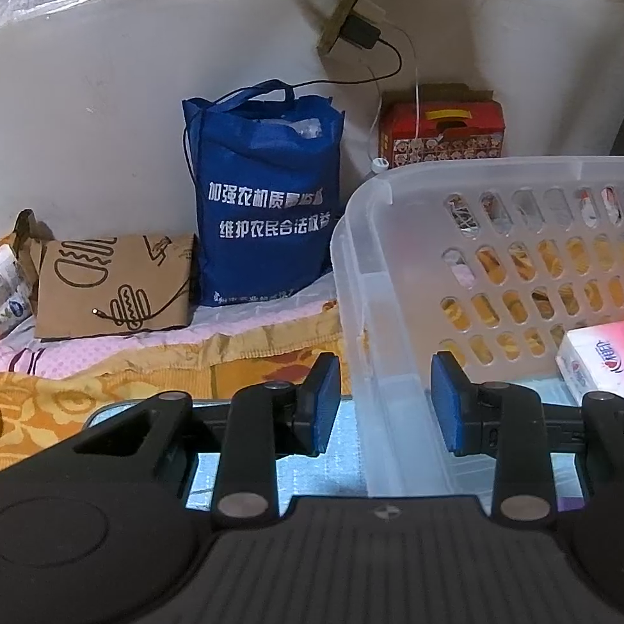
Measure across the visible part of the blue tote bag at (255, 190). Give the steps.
Real size ~ 24.3 cm
Endpoints: (196, 196), (339, 183)
Size in the image = sqrt((339 - 196)**2 + (196 - 183)**2) = 144 px
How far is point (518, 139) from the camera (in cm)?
107.4
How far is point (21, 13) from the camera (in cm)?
54.7
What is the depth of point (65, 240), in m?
0.78
